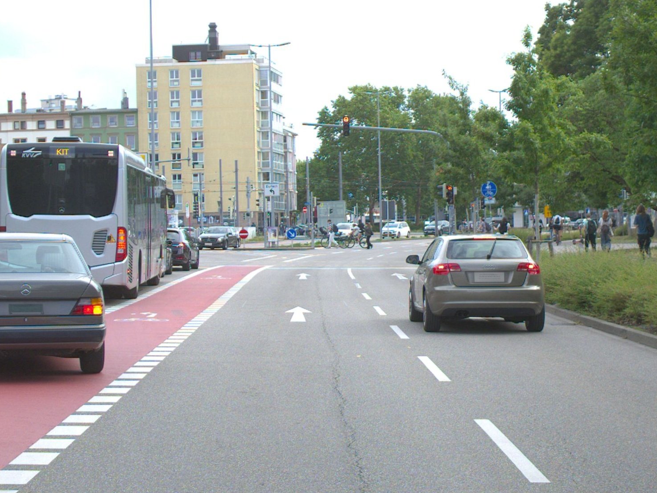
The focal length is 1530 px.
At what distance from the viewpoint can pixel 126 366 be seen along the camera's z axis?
644 inches

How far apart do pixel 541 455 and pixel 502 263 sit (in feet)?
37.3

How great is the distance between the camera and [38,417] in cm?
1192

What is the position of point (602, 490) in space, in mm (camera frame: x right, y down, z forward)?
(1580, 1398, 8821)

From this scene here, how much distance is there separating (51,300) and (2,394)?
108 centimetres

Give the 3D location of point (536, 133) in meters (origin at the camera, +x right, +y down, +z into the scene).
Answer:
(4.59, -2.48, 33.83)

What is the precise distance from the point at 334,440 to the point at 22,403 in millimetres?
3304

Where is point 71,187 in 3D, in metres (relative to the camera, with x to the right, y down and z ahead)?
(-5.03, -1.14, 29.87)

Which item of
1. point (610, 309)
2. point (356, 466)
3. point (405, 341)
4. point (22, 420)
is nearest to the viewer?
point (356, 466)

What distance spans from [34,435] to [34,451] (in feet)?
2.88

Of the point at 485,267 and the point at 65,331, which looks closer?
the point at 65,331

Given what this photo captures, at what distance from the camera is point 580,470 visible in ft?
31.5

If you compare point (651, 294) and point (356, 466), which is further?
point (651, 294)

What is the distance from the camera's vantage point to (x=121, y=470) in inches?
378

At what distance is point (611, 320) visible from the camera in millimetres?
23270

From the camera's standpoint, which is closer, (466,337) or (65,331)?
(65,331)

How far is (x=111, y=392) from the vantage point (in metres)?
13.8

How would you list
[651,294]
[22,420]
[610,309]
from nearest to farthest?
[22,420] < [651,294] < [610,309]

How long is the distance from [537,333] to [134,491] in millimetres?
13837

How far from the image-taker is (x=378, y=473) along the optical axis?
31.0 ft

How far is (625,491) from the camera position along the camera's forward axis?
8.84 m

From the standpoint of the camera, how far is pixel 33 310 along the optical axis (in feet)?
46.8

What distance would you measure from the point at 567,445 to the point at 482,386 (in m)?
3.94
